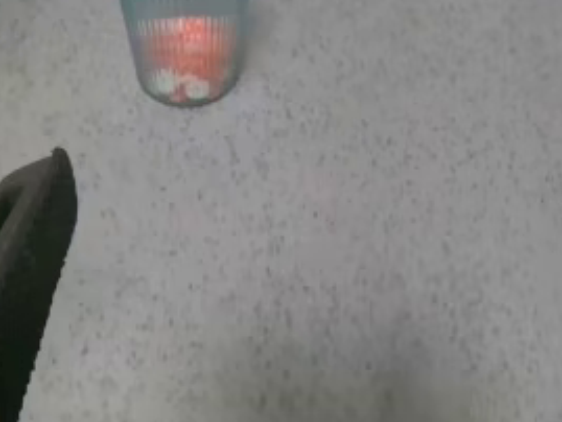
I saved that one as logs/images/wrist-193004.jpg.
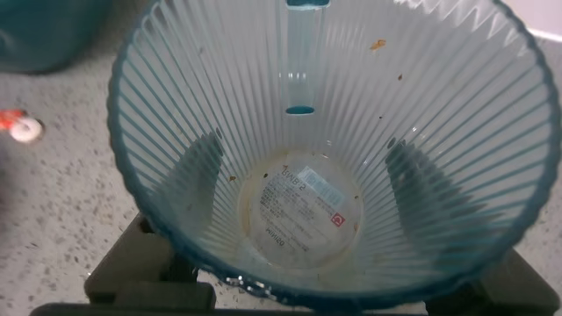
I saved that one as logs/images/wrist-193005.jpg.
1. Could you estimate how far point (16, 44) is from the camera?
16.4 cm
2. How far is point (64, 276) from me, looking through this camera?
15.9 cm
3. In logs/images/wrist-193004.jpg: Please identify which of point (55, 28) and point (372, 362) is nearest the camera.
point (372, 362)
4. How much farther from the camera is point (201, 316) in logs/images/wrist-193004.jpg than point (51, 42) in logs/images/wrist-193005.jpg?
19.8 cm
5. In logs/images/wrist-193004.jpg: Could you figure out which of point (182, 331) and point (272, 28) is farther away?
point (272, 28)
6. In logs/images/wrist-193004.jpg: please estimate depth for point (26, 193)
10.6 cm
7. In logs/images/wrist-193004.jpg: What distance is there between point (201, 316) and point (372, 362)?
9.7 cm
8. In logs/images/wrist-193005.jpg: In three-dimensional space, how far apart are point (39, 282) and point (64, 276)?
1.2 cm
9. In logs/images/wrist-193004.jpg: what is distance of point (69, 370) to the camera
35.3 cm
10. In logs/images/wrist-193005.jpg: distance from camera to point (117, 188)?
18.2 cm
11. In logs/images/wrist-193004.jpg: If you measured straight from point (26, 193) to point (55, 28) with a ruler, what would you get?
42.7 cm
